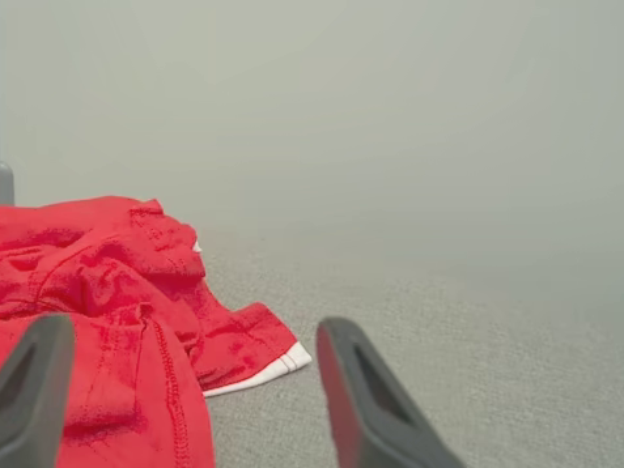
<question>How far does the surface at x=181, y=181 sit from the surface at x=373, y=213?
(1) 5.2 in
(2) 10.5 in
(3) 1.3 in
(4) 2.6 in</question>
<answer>(2)</answer>
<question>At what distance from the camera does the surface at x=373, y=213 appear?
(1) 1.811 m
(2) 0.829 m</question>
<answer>(2)</answer>
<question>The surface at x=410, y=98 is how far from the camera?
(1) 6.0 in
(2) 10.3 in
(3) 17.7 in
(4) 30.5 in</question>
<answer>(4)</answer>
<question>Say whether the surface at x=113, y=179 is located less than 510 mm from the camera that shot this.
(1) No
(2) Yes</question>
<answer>(1)</answer>
